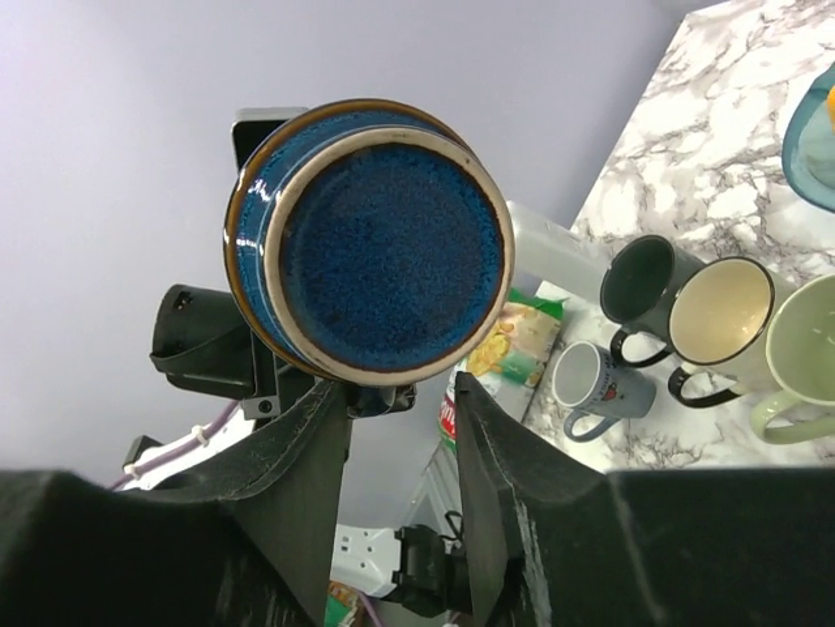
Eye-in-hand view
Question: Which side should I shove the green cup from, left or right, so it slides out of the frame across the closer side edge?
a) left b) right
Answer: a)

Question: Panning which way, left or right, would carry the green cup out of view before it ever reaches the centre?
a) right b) left
Answer: b)

